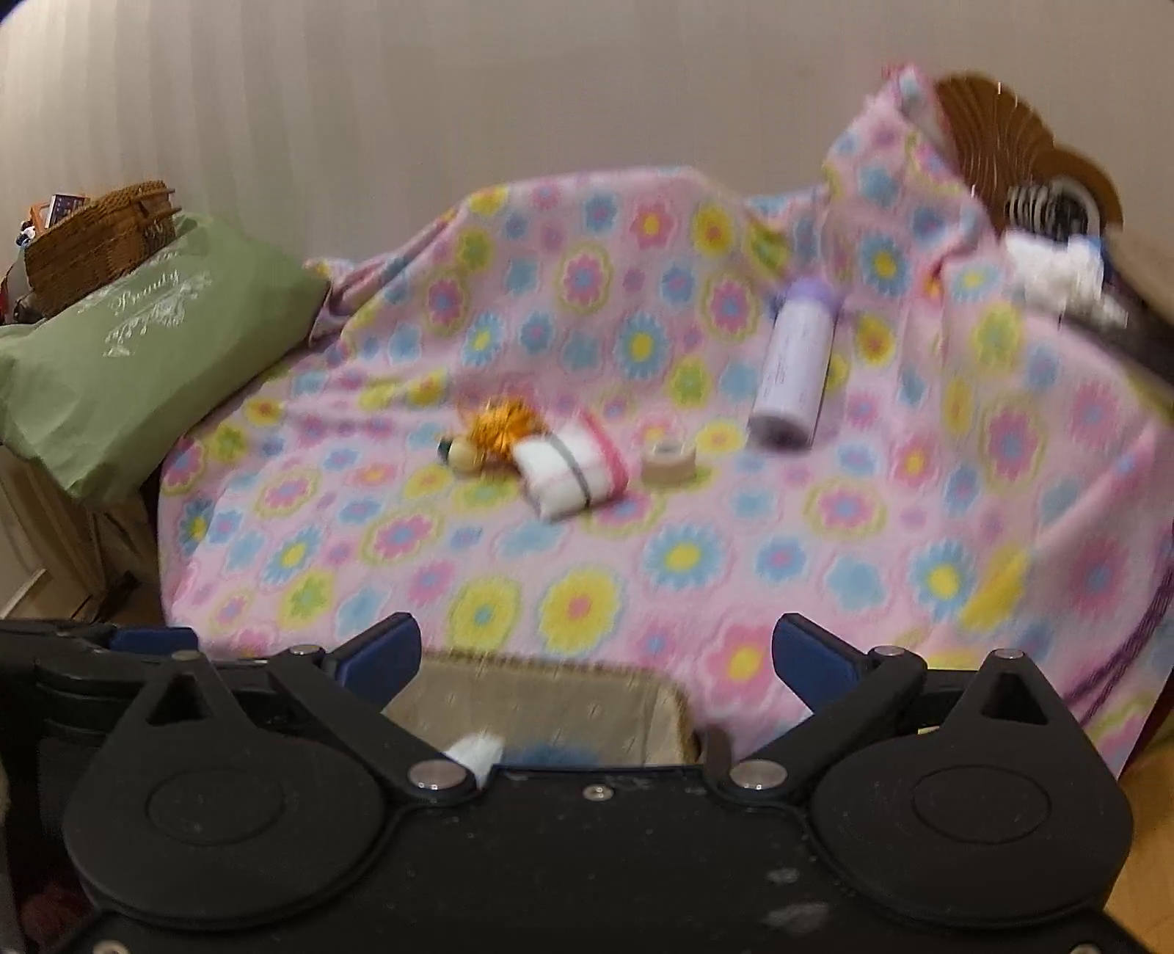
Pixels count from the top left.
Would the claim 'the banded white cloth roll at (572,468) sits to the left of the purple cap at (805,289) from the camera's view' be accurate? Yes
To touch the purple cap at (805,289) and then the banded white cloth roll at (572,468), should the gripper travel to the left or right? Left
